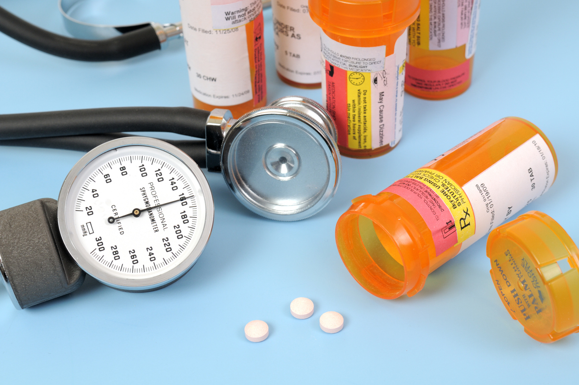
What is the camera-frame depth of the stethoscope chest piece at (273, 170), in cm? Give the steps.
Opposite edges: (220, 163), (340, 163)
Real span across the view ≈ 4.2 cm
Span in pixels = 340 - 220 = 120 px
Focal length ≈ 1250 px
Depth = focal length · real span / span in pixels = 1250 · 4.2 / 120 = 43.8 cm
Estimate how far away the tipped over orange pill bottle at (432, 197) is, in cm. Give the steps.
Opposite edges: (350, 274), (537, 126)
Real span across the view ≈ 8.0 cm
Span in pixels = √((537 - 350)² + (274 - 126)²) = 238 px
Depth = focal length · real span / span in pixels = 1250 · 8.0 / 238 = 42.0 cm
